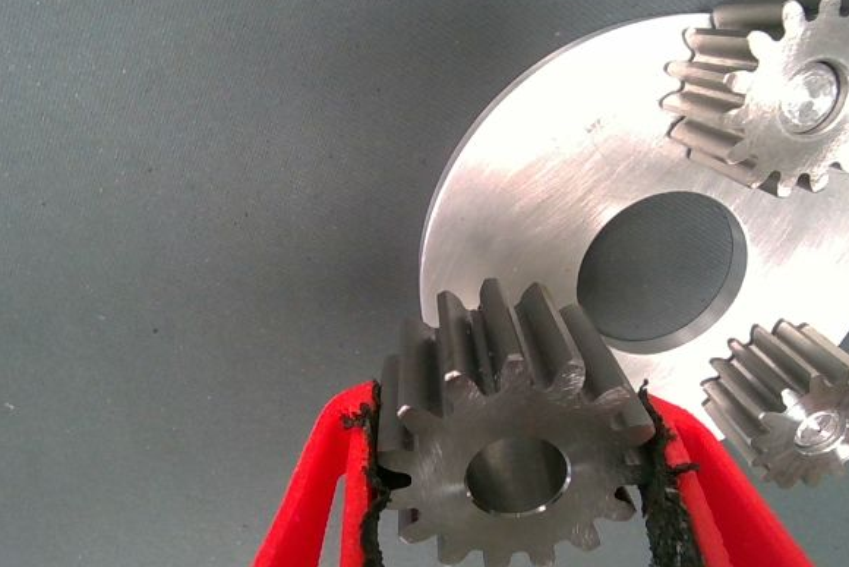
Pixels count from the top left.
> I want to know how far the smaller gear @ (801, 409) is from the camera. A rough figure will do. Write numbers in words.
one hundred forty-seven millimetres
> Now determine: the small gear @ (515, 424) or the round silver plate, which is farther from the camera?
the round silver plate
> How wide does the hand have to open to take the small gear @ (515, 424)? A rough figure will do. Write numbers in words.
thirty-seven millimetres
